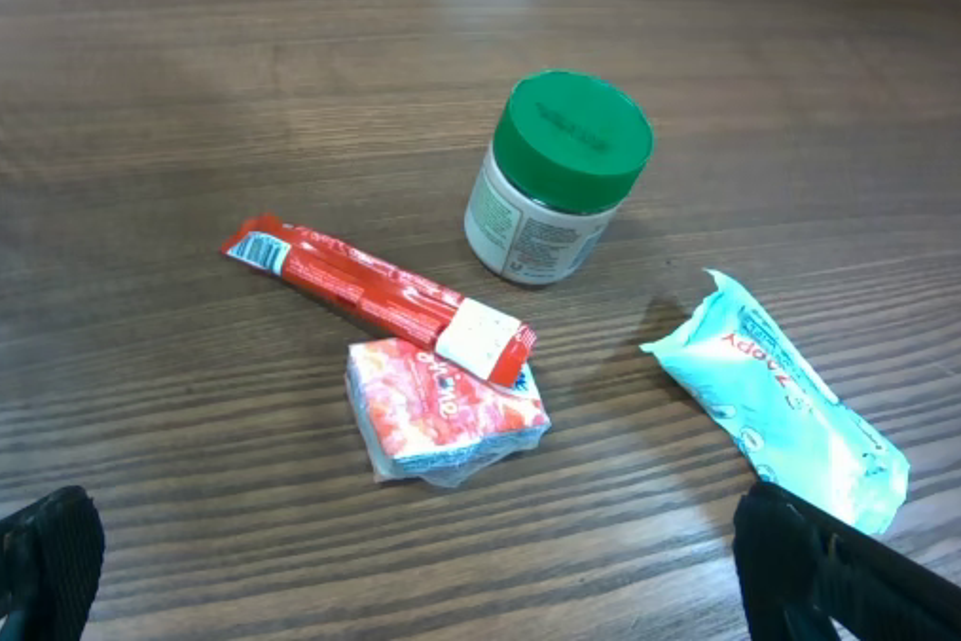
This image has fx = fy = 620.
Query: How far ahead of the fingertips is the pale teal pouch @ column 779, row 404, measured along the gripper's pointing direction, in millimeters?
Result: 151 mm
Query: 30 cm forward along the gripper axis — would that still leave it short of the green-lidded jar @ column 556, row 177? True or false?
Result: false
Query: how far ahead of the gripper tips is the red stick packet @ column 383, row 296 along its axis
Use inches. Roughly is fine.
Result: 7 in
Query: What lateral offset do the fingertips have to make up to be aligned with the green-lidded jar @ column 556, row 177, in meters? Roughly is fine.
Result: 0.06 m right
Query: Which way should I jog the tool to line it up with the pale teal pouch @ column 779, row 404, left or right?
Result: right
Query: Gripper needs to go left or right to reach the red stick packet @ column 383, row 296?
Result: left
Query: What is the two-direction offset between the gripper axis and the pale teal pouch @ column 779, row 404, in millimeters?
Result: 158 mm right, 87 mm down
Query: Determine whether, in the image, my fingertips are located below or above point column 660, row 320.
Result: below
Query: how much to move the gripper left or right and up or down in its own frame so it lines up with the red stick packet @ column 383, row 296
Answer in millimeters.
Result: 15 mm left, 42 mm down
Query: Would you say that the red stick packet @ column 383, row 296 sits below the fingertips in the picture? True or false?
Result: false
